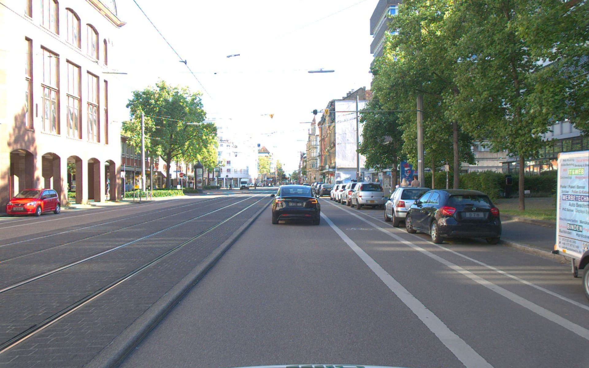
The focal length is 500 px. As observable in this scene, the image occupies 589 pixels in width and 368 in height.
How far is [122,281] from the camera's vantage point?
7.81 meters

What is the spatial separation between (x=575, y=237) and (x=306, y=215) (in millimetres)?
10932

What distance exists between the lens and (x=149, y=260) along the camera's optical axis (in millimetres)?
10212

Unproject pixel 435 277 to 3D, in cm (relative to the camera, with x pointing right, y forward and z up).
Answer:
(237, 864, -161)

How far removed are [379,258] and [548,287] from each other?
3.66 m

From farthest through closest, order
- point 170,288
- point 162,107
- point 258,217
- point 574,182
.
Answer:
1. point 162,107
2. point 258,217
3. point 574,182
4. point 170,288

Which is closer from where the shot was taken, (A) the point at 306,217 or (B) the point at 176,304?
(B) the point at 176,304

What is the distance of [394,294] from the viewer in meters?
7.26

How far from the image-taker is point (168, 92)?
6998 cm

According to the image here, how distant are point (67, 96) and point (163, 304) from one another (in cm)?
3526

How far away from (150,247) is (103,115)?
34.6 meters

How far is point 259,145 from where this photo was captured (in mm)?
56587

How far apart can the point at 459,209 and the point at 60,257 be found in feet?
31.7

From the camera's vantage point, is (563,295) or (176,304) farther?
(563,295)

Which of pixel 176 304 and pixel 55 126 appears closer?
pixel 176 304

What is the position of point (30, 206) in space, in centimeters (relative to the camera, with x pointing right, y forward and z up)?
(-1468, 2704, -133)

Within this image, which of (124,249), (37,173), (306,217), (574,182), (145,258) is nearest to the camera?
(574,182)

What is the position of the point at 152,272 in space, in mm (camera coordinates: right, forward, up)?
(-2523, 8517, -1502)

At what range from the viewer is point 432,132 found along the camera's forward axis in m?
30.7

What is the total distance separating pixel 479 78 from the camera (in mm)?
22133

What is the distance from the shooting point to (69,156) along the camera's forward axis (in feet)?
120

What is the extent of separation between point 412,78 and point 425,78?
1.37m

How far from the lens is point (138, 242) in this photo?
13.3 meters
